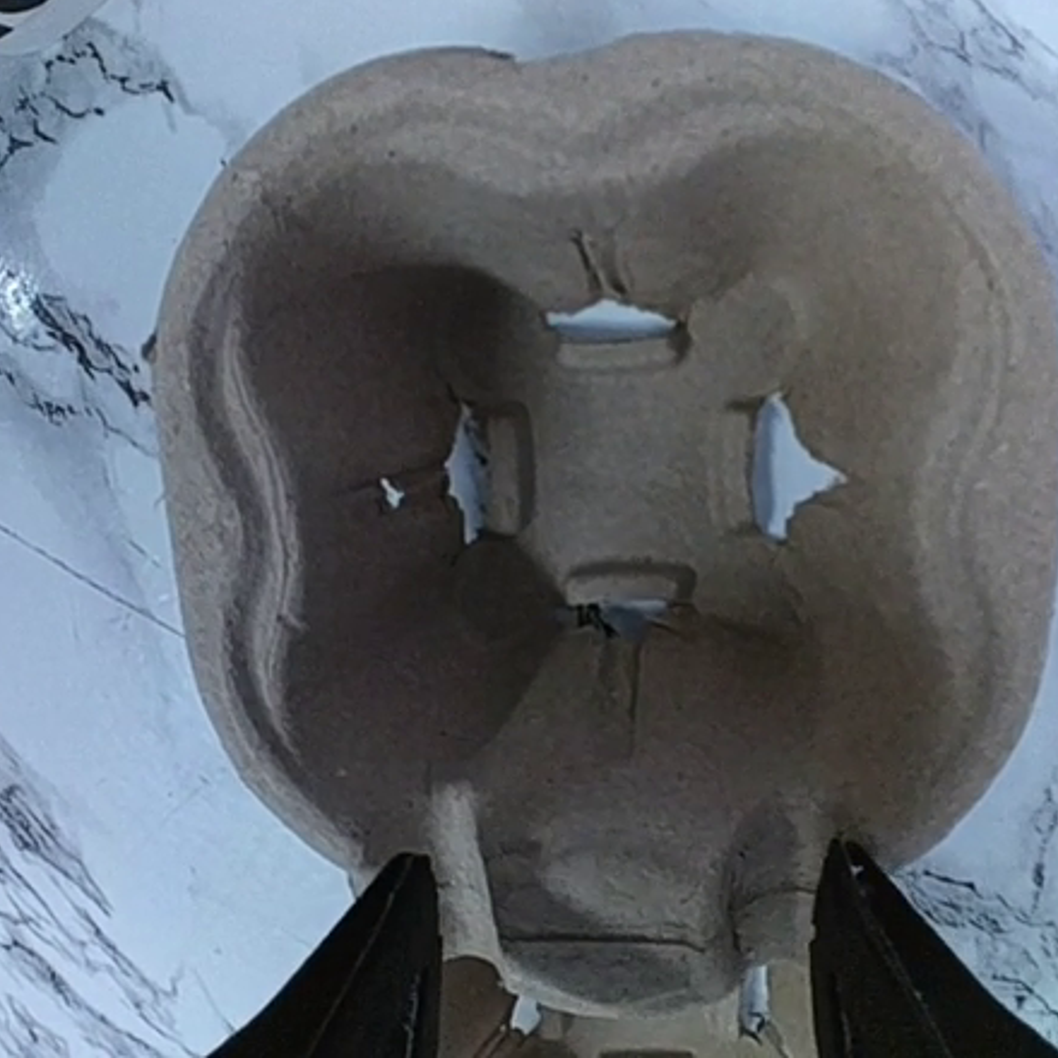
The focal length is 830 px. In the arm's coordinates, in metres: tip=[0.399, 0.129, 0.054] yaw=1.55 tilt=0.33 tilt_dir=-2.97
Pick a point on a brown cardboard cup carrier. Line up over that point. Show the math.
Brown cardboard cup carrier: at (628, 804)
Going straight down, the gripper lands at: (626, 895)
Offset right in the picture ≈ 0.000 m
Offset up in the picture ≈ 0.011 m
Picture right, in the arm's axes = (cos(yaw), sin(yaw)) = (cos(1.55), sin(1.55)) = (0.021, 1.000)
Picture up, in the arm's axes = (-sin(yaw), cos(yaw)) = (-1.000, 0.021)
Move = offset right × picture right + offset up × picture up = 0.000 × (0.021, 1.000) + 0.011 × (-1.000, 0.021) = (-0.011, 0.000) m
New position = tip + move = (0.399, 0.129) + (-0.011, 0.000) = (0.388, 0.129) m
Distance to move = √((-0.011)² + 0.000²) = 0.011 m
Lined up before moving (within 0.02 m)? 0.011 < 0.02, so yes
